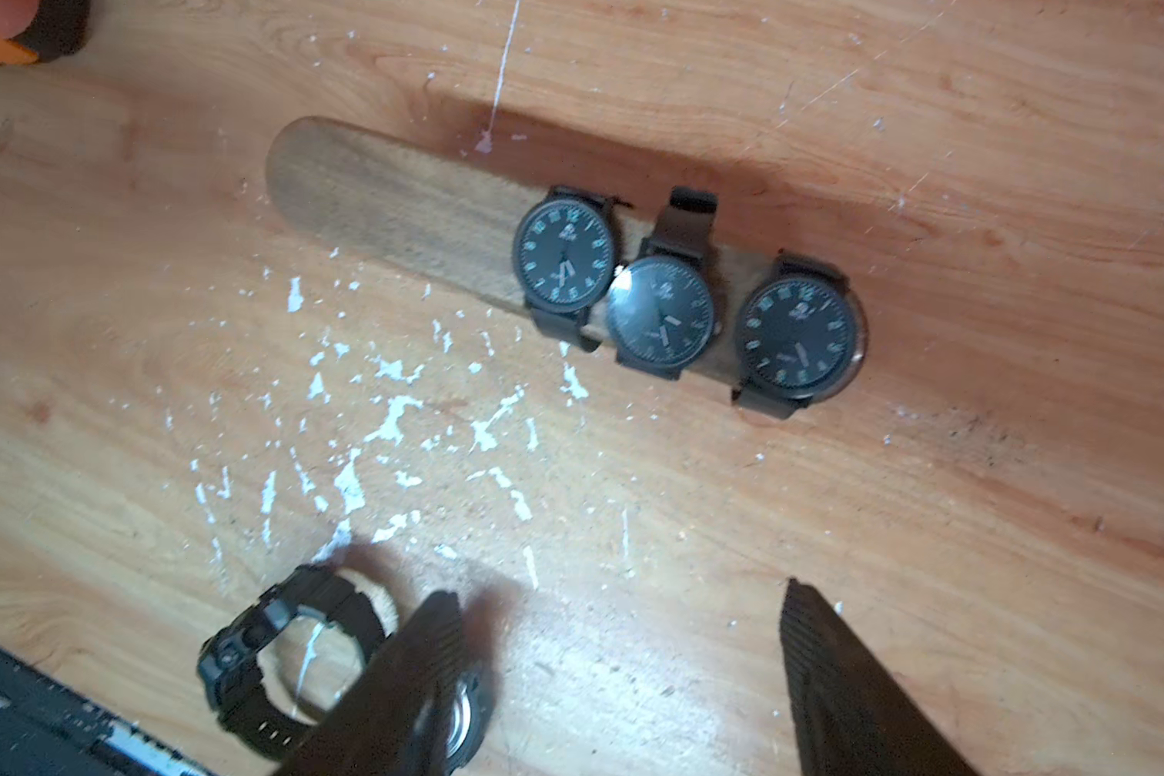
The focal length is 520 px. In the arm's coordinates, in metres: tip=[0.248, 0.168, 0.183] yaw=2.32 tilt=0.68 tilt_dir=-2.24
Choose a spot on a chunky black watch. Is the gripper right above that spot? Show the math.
Chunky black watch: pixel (230, 652)
Where the gripper would land: (670, 502)
Gap right in the image ≈ -0.190 m
Gap up in the image ≈ -0.057 m
Image right, in the arm's axes = (cos(yaw), sin(yaw)) = (cos(2.32), sin(2.32)) = (-0.681, 0.732)
Image up, in the arm's axes = (-sin(yaw), cos(yaw)) = (-0.732, -0.681)
Move = gap right * image right + gap up * image up = -0.190 * (-0.681, 0.732) + (-0.057) * (-0.732, -0.681) = (0.171, -0.100) m
New position = tip + move = (0.248, 0.168) + (0.171, -0.100) = (0.419, 0.068) m
Distance to move = sqrt(0.171^2 + (-0.100)^2) = 0.198 m
Lined up (within 0.02 m)? 0.198 >= 0.02, so no
